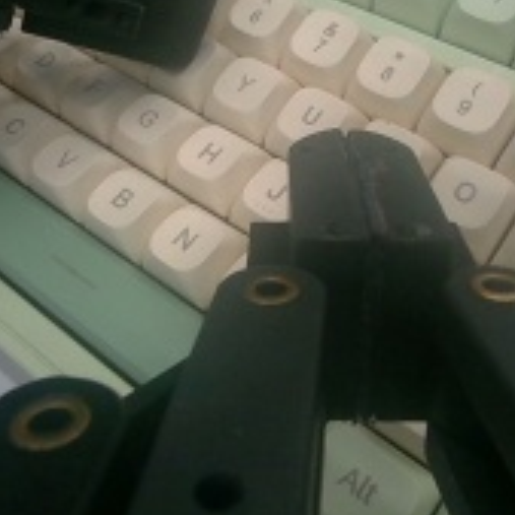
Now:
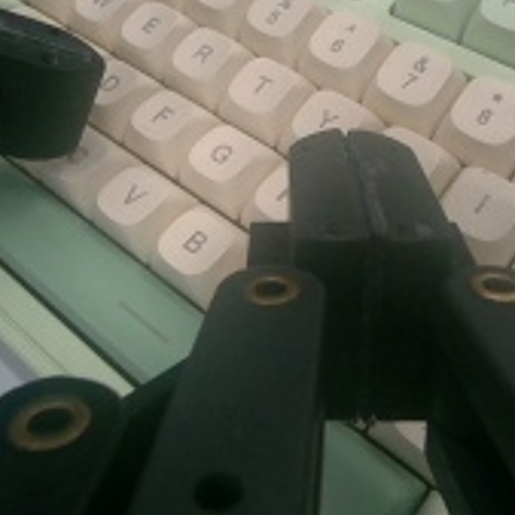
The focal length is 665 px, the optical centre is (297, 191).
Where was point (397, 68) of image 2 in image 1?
[310, 34]
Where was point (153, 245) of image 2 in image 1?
[84, 204]
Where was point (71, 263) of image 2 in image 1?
[8, 225]
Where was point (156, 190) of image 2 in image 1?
[88, 155]
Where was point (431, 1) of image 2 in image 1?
out of view
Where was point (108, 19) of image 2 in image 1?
hidden
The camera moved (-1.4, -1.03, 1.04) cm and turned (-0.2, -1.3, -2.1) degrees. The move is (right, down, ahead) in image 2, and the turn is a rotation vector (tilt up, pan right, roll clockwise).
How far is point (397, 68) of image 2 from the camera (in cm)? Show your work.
In image 1: (310, 34)
Lens distortion: small
Corrected for the turn = (310, 34) rotated by (0.2, 1.3, 2.1) degrees = (331, 32)
Parallax in x = 331 − 397 = -66 px
Pixels from centre = 331 − 297 = 34 px
Depth = (focal length × move right − pixels from centre × move ahead) / parallax = (665 × (-1.4) − 34 × 1.04) / (-66) = (-931 − 35.36) / (-66) = -966.36 / (-66) = 14.6 cm
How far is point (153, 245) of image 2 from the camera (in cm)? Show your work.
In image 1: (84, 204)
Lens distortion: small
Corrected for the turn = (84, 204) rotated by (0.2, 1.3, 2.1) degrees = (100, 194)
Parallax in x = 100 − 153 = -53 px
Pixels from centre = 100 − 297 = -197 px
Depth = (focal length × move right − pixels from centre × move ahead) / parallax = (665 × (-1.4) − (-197) × 1.04) / (-53) = (-931 − (-204.88)) / (-53) = -726.12 / (-53) = 13.7 cm
